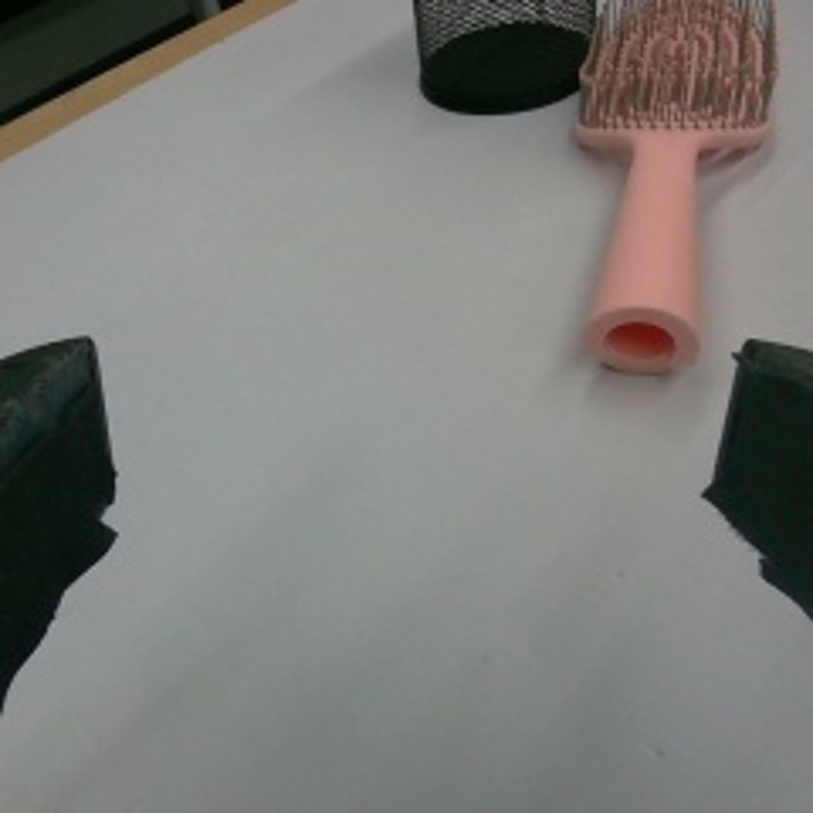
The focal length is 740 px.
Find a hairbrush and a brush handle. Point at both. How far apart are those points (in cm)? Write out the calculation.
Hairbrush: at (679, 72), depth ~ 27.4 cm
Brush handle: at (641, 330), depth ~ 21.1 cm
Gap in the image plane ~ 11.0 cm
Depth gap = 27.4 - 21.1 = 6.3 cm
Total distance = sqrt(gap in the image plane**2 + depth gap**2) = sqrt(11.0**2 + 6.3**2) = 12.7 cm
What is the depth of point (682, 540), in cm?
17.7
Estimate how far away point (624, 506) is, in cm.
18.6
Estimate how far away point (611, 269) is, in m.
0.211
